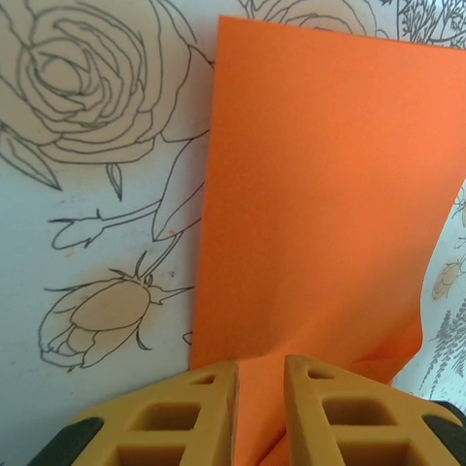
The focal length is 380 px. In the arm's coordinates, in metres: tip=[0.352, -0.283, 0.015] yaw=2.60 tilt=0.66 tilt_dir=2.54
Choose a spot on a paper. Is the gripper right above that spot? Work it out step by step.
Paper: pixel (335, 193)
Spot straight below the gripper: (252, 367)
Offset right in the picture ≈ 0.024 m
Offset up in the picture ≈ 0.041 m
Picture right, in the arm's axes = (cos(yaw), sin(yaw)) = (cos(2.60), sin(2.60)) = (-0.857, 0.516)
Picture up, in the arm's axes = (-sin(yaw), cos(yaw)) = (-0.516, -0.857)
Move = offset right · picture right + offset up · picture up = 0.024 · (-0.857, 0.516) + 0.041 · (-0.516, -0.857) = (-0.042, -0.023) m
Target = tip + move = (0.352, -0.283) + (-0.042, -0.023) = (0.310, -0.306) m
Length of the move = √((-0.042)² + (-0.023)²) = 0.048 m
Lined up (within 0.02 m)? 0.048 ≥ 0.02, so no
